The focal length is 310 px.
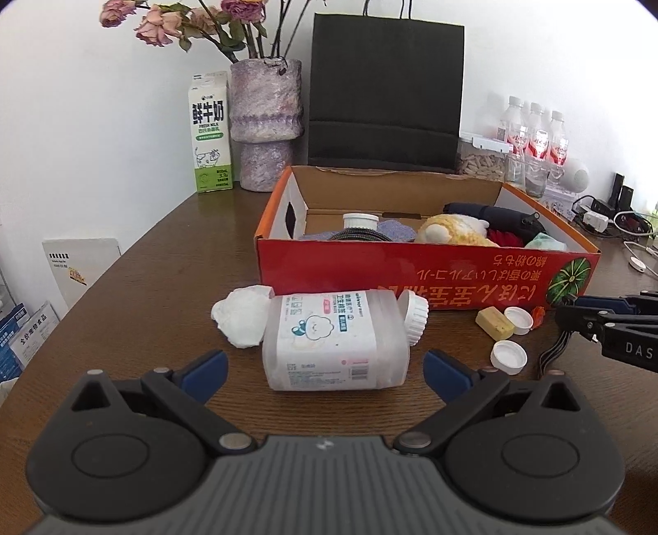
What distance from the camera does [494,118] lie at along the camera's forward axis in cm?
52.6

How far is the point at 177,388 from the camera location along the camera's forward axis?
0.260ft

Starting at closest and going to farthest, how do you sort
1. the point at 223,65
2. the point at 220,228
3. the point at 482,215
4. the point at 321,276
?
the point at 321,276 < the point at 482,215 < the point at 220,228 < the point at 223,65

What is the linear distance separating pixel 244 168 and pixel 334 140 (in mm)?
175

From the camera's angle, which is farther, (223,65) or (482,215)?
(223,65)

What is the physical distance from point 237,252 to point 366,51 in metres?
0.38

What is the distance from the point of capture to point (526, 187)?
1.484 ft

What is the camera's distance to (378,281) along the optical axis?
0.23 metres

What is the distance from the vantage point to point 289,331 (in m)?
0.18

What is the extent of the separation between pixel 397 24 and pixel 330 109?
0.20m

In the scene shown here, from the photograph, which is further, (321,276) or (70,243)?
(70,243)

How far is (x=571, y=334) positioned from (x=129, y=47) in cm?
95.0

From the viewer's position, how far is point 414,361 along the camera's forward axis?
21.1cm

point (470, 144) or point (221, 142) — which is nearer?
point (470, 144)

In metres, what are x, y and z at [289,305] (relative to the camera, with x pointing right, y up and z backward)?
(-0.024, -0.019, -0.199)

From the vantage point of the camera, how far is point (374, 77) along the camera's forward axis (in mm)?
425

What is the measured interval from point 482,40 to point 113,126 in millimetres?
875

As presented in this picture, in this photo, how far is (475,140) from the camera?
450 millimetres

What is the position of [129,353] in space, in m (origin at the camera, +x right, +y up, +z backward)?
(-0.161, -0.063, -0.208)

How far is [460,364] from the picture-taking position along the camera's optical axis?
108 mm

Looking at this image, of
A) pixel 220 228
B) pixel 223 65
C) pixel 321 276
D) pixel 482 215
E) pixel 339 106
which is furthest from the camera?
pixel 223 65

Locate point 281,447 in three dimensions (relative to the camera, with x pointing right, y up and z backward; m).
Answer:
(-0.009, -0.036, -0.057)

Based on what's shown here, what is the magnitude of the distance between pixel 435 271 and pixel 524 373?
110mm
